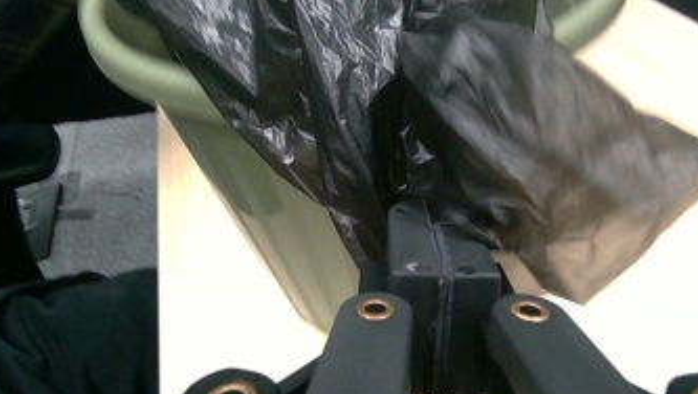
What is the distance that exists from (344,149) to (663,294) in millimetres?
273

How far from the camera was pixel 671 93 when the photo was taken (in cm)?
40.8

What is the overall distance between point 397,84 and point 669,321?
26.4 centimetres

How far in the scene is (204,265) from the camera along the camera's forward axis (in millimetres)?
332

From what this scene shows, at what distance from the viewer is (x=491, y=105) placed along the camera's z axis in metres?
0.086

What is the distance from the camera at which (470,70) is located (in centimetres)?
8.8

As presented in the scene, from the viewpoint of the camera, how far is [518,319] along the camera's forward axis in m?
0.067

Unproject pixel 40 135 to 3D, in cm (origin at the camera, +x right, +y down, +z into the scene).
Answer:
(-29.7, -6.0, 46.0)

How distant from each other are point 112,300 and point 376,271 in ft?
1.270

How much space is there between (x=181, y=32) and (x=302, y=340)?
219 millimetres

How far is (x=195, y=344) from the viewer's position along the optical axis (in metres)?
0.290

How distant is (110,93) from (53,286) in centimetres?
100.1

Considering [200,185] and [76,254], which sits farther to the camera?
[76,254]

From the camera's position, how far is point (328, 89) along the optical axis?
0.100 m

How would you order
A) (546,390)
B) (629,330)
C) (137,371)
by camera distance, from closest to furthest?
(546,390) < (629,330) < (137,371)

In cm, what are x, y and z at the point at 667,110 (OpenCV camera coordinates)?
(28.9, -7.9, 39.3)

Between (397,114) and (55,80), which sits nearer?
(397,114)

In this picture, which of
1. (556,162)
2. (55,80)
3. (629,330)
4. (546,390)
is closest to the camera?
(546,390)

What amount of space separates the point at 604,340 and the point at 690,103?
0.273 m

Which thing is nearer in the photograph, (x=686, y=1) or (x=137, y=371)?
(x=137, y=371)

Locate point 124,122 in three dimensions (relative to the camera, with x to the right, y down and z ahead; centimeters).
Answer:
(-77.9, -26.0, 164.1)

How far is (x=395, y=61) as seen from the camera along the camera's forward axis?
0.100 m

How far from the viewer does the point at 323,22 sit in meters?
0.105
